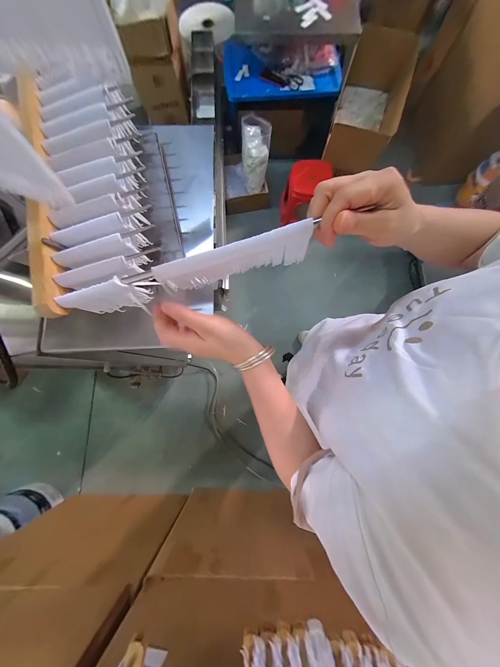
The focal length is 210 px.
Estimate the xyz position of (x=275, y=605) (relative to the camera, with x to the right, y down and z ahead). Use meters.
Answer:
(0.072, 0.761, 0.598)

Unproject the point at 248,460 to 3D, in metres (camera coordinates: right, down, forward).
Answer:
(-0.008, 0.700, 1.174)

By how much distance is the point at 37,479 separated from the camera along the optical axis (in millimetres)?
1140

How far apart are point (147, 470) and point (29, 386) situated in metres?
0.877

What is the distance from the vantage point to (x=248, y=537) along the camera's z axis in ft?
2.800

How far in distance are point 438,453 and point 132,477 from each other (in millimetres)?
1440

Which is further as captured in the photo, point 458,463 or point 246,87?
point 246,87

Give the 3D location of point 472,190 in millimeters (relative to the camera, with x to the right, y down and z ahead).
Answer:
(1345, -864, 1288)

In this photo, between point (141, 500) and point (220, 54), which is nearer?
point (141, 500)

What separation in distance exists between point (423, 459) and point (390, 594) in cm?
7.9

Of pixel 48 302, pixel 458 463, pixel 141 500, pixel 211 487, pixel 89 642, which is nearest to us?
pixel 458 463

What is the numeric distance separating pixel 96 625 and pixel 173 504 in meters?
0.510

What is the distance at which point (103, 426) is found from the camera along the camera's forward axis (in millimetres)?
1308

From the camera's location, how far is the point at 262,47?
1101mm

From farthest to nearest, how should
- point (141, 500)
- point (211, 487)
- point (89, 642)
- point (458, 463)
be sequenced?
point (211, 487) > point (141, 500) > point (89, 642) > point (458, 463)

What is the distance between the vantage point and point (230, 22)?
1418mm

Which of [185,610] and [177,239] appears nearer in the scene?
[177,239]

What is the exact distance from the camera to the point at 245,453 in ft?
3.884

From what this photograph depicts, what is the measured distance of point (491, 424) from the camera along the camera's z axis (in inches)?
4.92

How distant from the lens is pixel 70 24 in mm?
129

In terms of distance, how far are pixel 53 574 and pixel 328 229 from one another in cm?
118.0

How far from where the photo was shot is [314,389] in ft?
1.120

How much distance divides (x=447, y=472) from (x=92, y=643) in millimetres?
895
